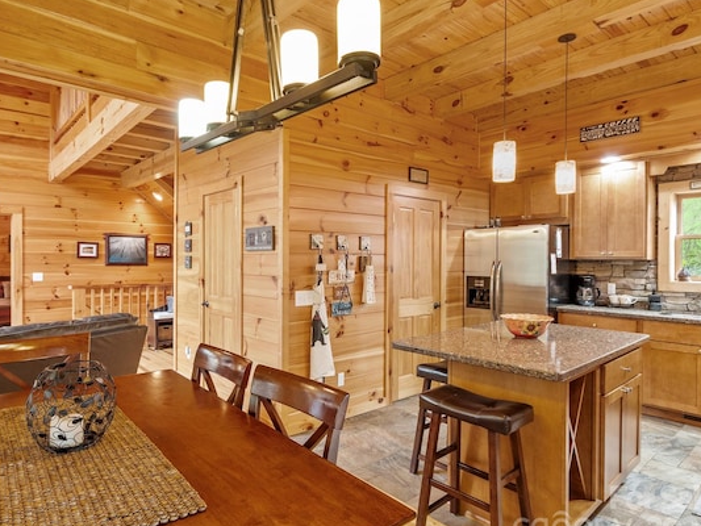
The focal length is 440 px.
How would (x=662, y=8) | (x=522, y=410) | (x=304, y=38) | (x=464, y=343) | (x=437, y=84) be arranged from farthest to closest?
(x=437, y=84) > (x=662, y=8) > (x=464, y=343) > (x=522, y=410) > (x=304, y=38)

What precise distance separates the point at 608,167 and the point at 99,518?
15.8ft

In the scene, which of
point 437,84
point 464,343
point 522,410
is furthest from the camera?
point 437,84

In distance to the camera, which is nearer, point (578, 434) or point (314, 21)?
point (578, 434)

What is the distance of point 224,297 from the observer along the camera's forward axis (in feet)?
13.3

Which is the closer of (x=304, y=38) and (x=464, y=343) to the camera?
(x=304, y=38)

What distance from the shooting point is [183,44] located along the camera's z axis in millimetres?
2862

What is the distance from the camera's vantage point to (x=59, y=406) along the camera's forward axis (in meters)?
1.27

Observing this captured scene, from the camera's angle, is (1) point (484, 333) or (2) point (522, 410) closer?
(2) point (522, 410)

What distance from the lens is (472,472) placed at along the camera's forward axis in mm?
2234

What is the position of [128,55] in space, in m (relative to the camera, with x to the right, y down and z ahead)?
(-1.40, -1.30, 2.63)

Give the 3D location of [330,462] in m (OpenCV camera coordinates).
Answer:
(-0.06, 0.59, 1.33)

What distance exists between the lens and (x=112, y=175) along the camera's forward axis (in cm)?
723

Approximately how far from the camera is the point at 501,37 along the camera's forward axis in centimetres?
316

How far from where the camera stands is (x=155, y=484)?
1127 mm

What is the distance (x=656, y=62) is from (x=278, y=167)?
3.44m

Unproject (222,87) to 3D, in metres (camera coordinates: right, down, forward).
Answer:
(-0.63, -0.86, 2.08)

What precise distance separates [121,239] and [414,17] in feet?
21.3

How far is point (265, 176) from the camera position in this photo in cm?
344

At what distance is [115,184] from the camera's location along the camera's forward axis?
7.29m

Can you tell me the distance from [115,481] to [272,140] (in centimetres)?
268

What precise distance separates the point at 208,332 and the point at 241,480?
3323 mm

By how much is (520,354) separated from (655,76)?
3.27m
